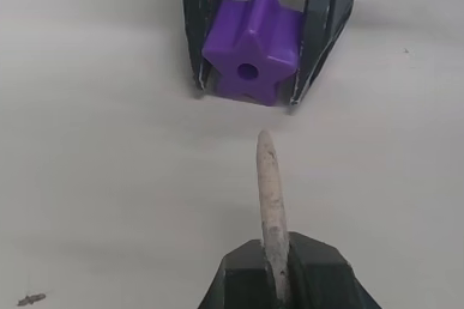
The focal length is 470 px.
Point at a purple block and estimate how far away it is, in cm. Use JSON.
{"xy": [253, 43], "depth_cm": 15.2}
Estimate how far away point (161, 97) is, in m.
0.173
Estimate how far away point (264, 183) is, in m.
0.101
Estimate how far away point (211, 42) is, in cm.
16.0
